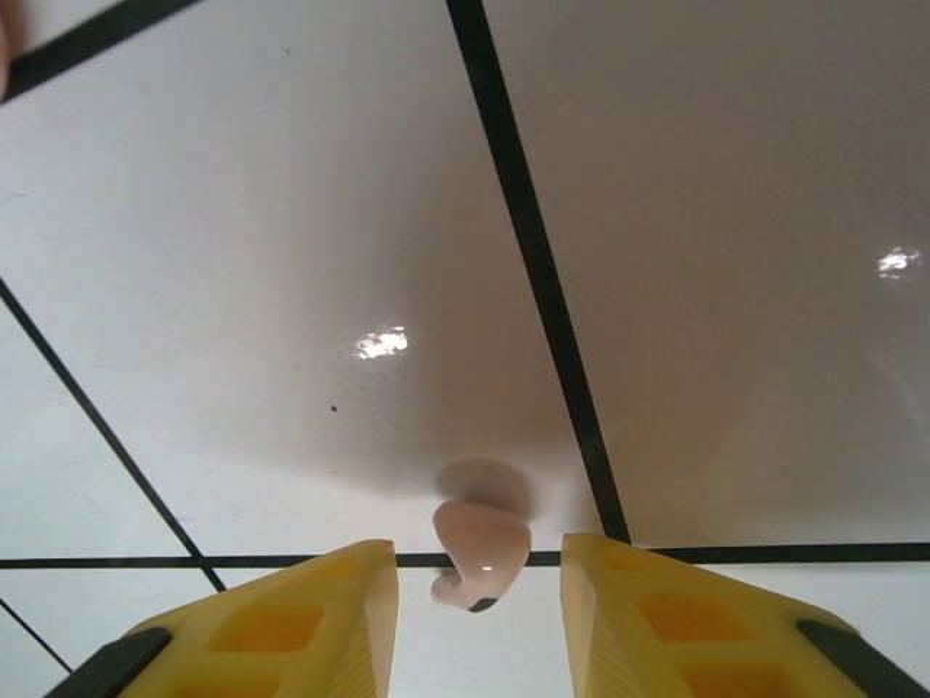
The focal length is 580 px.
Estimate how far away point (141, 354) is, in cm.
10.5
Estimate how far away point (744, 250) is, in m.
0.068
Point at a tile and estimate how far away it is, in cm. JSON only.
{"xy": [259, 246], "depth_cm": 8.6}
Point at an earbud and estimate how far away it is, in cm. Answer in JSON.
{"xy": [486, 538], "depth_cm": 9.3}
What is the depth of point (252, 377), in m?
0.100
